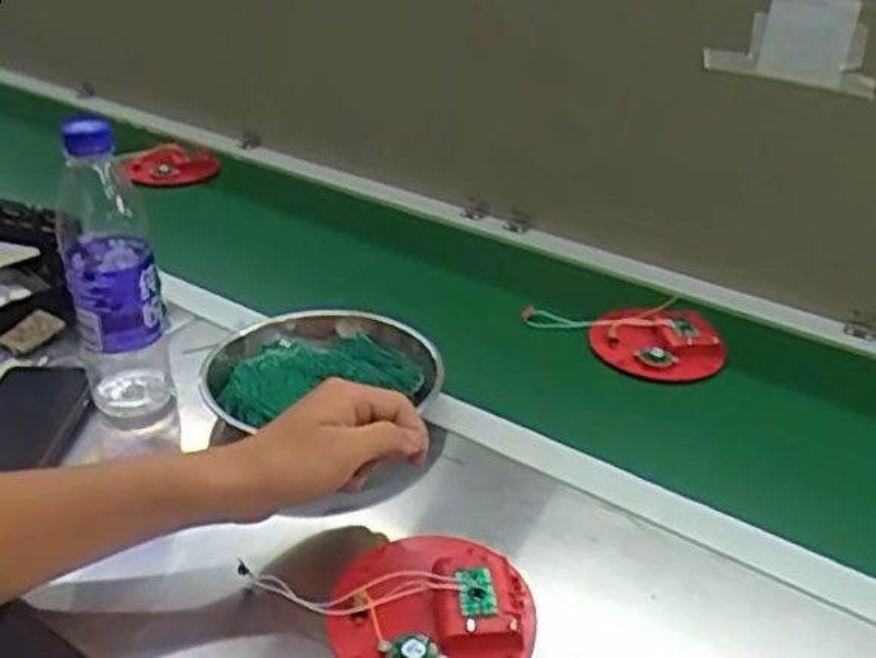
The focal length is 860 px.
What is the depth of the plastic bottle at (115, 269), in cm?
65.1
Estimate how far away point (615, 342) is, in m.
0.80
